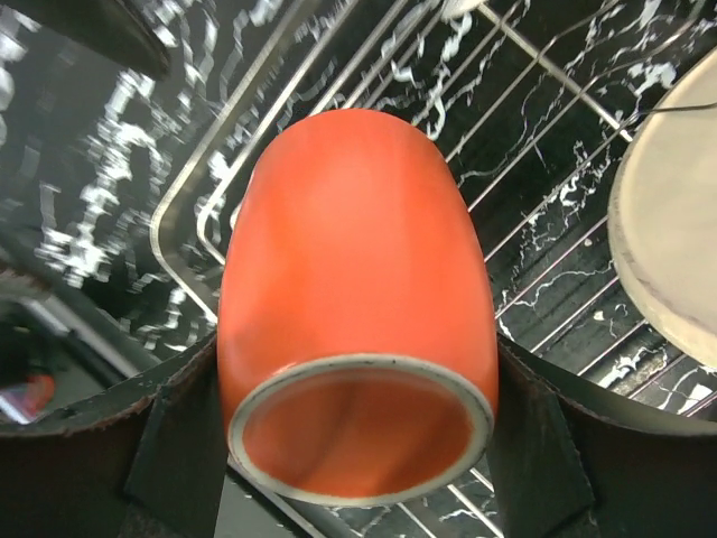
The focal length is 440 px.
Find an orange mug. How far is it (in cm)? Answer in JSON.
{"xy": [356, 350], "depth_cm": 8.1}
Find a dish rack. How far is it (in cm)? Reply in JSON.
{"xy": [531, 94], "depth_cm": 27.3}
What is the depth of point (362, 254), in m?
0.093
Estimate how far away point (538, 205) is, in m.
0.282
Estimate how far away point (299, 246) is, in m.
0.098
